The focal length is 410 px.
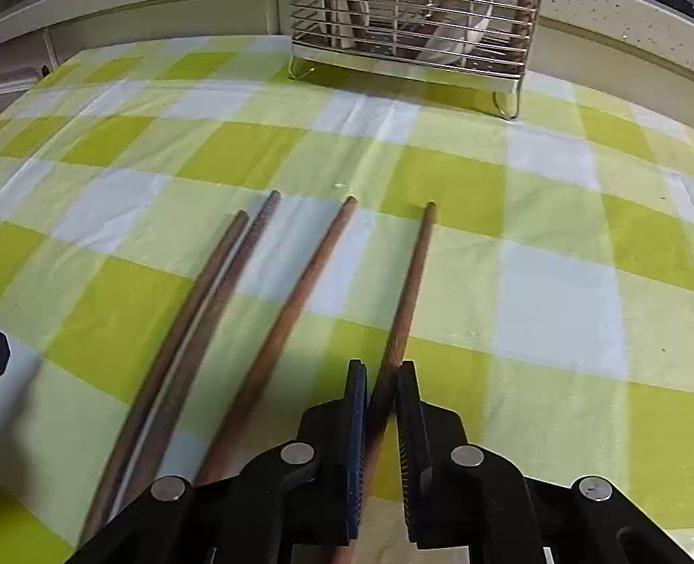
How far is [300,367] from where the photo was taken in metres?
0.137

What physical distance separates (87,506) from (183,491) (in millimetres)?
76

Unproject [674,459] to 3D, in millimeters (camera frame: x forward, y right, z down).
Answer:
(105, 118, 66)

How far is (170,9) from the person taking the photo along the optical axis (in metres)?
0.332

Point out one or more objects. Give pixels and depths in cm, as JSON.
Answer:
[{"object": "green-and-white checked tablecloth", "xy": [610, 288], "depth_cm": 15.4}]

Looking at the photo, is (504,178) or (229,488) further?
(504,178)

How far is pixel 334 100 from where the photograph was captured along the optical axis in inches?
9.82

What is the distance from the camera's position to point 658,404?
0.119 m

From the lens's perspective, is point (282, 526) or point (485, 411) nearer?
point (282, 526)

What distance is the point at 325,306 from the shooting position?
0.152 metres

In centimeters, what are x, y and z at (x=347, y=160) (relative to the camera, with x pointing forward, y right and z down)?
(20.8, 0.0, -6.3)

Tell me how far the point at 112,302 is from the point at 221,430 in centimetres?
7.8

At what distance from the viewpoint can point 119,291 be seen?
0.520 feet

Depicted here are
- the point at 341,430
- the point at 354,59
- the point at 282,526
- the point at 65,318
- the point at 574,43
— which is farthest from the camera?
the point at 574,43

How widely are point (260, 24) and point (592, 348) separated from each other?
381mm

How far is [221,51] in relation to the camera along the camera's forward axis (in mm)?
320

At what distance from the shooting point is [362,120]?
232 millimetres

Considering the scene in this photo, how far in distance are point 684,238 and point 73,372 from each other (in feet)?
0.997
